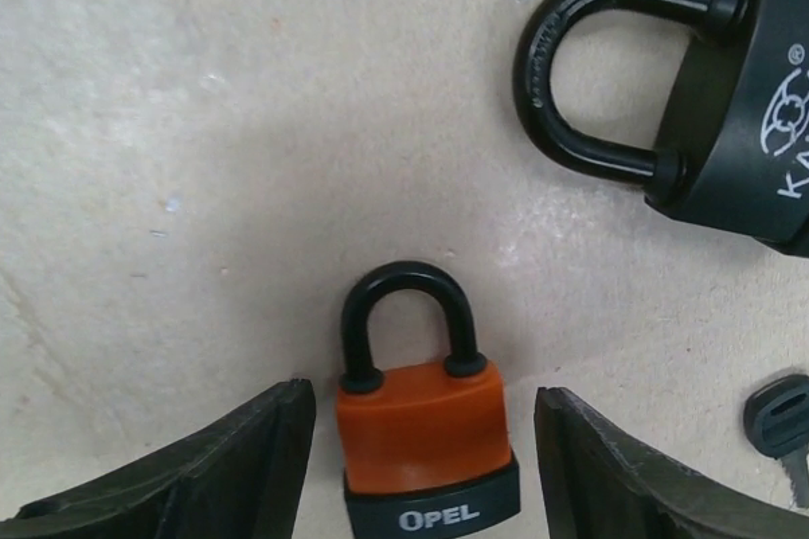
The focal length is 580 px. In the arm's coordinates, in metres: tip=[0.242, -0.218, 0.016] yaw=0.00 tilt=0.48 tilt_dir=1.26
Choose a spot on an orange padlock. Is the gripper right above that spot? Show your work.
Orange padlock: at (422, 417)
Where the gripper would land: (422, 396)
Gap right in the picture ≈ -0.001 m
Gap up in the picture ≈ 0.001 m
Picture right, in the arm's axes = (cos(yaw), sin(yaw)) = (cos(0.00), sin(0.00)) = (1.000, 0.000)
Picture up, in the arm's axes = (-sin(yaw), cos(yaw)) = (0.000, 1.000)
Move = gap right × picture right + gap up × picture up = -0.001 × (1.000, 0.000) + 0.001 × (0.000, 1.000) = (-0.001, 0.001) m
New position = tip + move = (0.242, -0.218) + (-0.001, 0.001) = (0.241, -0.217) m
Length of the move = √((-0.001)² + 0.001²) = 0.001 m
Lined up (within 0.02 m)? 0.001 < 0.02, so yes
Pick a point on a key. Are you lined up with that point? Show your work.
Key: at (786, 407)
Where the gripper would land: (422, 396)
Gap right in the picture ≈ 0.114 m
Gap up in the picture ≈ -0.018 m
Picture right, in the arm's axes = (cos(yaw), sin(yaw)) = (cos(0.00), sin(0.00)) = (1.000, 0.000)
Picture up, in the arm's axes = (-sin(yaw), cos(yaw)) = (0.000, 1.000)
Move = gap right × picture right + gap up × picture up = 0.114 × (1.000, 0.000) + (-0.018) × (0.000, 1.000) = (0.114, -0.018) m
New position = tip + move = (0.242, -0.218) + (0.114, -0.018) = (0.356, -0.236) m
Length of the move = √(0.114² + (-0.018)²) = 0.115 m
Lined up (within 0.02 m)? 0.115 ≥ 0.02, so no
